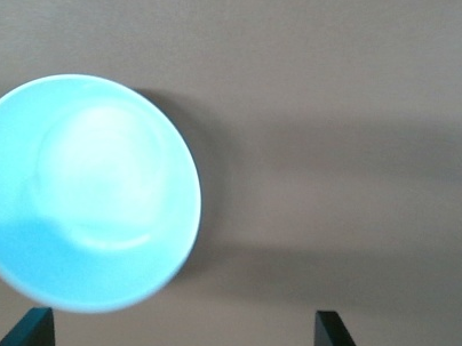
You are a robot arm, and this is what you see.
### How far ahead, along the approach direction, is the blue bowl @ 79,186 from the gripper fingers? Measure in inches. A rough figure will do.
4 in

### The blue bowl @ 79,186: left or right of the hand?
left

